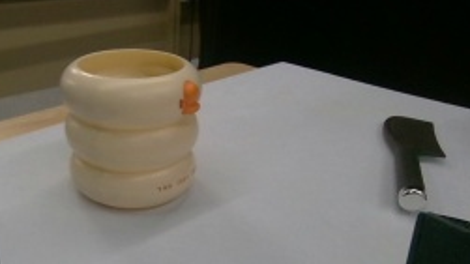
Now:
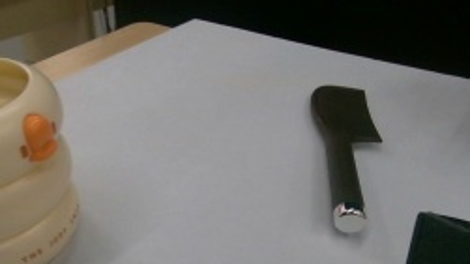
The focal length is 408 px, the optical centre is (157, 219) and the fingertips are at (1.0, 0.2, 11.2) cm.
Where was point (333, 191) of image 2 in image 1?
[399, 182]
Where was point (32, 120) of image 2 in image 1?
[189, 85]
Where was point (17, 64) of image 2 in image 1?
[172, 56]
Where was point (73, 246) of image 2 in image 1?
[188, 194]
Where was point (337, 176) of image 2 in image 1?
[404, 171]
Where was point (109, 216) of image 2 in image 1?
[214, 181]
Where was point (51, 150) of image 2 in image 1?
[195, 109]
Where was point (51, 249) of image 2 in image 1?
[177, 188]
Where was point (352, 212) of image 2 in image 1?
[415, 192]
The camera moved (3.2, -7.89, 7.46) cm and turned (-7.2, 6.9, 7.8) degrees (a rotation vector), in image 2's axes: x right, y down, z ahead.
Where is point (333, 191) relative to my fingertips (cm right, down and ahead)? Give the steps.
In image 1: (399, 182)
Lens distortion: small
Corrected for the turn = (399, 182) rotated by (7.2, -6.9, -7.8) degrees = (331, 105)
Parallax in y = 105 − 191 = -86 px
Pixels from centre = 105 − 219 = -114 px
Depth = (focal length × move down − pixels from centre × move ahead) / parallax = (408 × (-7.89) − (-114) × 7.46) / (-86) = (-3219.12 − (-850.44)) / (-86) = -2368.68 / (-86) = 27.5 cm
Right of the camera = (x − centre x) × depth / focal length = (333 − 157) × 27.5 / 408 = 11.9 cm
Down from the camera = (y − centre y) × depth / focal length = (191 − 219) × 27.5 / 408 = -1.9 cm
From the fingertips = (right, down, depth) − fingertips = (11.9, -1.9, 27.5) − (1.0, 0.2, 11.2) = (10.9, -2.1, 16.3) cm
Would the fingertips close on that exact spot? no
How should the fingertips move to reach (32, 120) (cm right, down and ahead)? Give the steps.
In image 1: (189, 85)
Lens distortion: small
Corrected for the turn = (189, 85) rotated by (7.2, -6.9, -7.8) degrees = (117, 26)
Parallax in y = 26 − 120 = -94 px
Pixels from centre = 26 − 219 = -193 px
Depth = (focal length × move down − pixels from centre × move ahead) / parallax = (408 × (-7.89) − (-193) × 7.46) / (-94) = (-3219.12 − (-1439.78)) / (-94) = -1779.34 / (-94) = 18.9 cm
Right of the camera = (x − centre x) × depth / focal length = (32 − 157) × 18.9 / 408 = -5.8 cm
Down from the camera = (y − centre y) × depth / focal length = (120 − 219) × 18.9 / 408 = -4.6 cm
From the fingertips = (right, down, depth) − fingertips = (-5.8, -4.6, 18.9) − (1.0, 0.2, 11.2) = (-6.8, -4.8, 7.7) cm
Would the fingertips close on that exact spot? no
